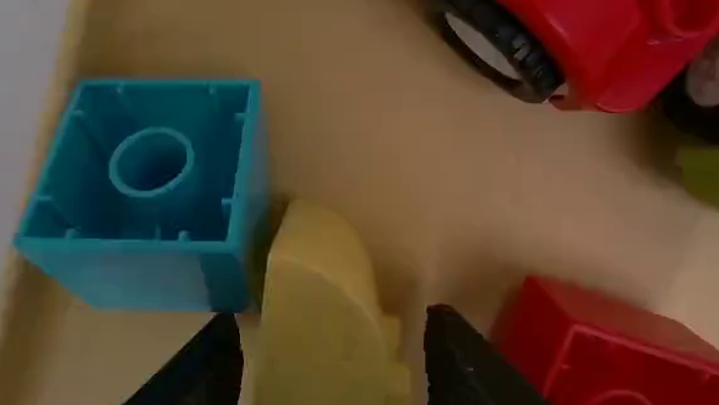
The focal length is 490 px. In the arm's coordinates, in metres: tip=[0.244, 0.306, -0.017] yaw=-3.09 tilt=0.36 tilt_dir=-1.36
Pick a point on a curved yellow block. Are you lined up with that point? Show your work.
Curved yellow block: at (311, 359)
Where the gripper would land: (335, 335)
Gap right in the image ≈ -0.003 m
Gap up in the image ≈ 0.006 m, ignoring height (the point only appears below the landing spot because of the viewpoint)
Image right, in the arm's axes = (cos(yaw), sin(yaw)) = (cos(-3.09), sin(-3.09)) = (-0.999, -0.052)
Image up, in the arm's axes = (-sin(yaw), cos(yaw)) = (0.052, -0.999)
Move = gap right * image right + gap up * image up = -0.003 * (-0.999, -0.052) + 0.006 * (0.052, -0.999) = (0.003, -0.006) m
Goal = tip + move = (0.244, 0.306) + (0.003, -0.006) = (0.247, 0.300) m
Distance to move = sqrt(0.003^2 + (-0.006)^2) = 0.007 m
Lined up (within 0.02 m)? 0.007 < 0.02, so yes
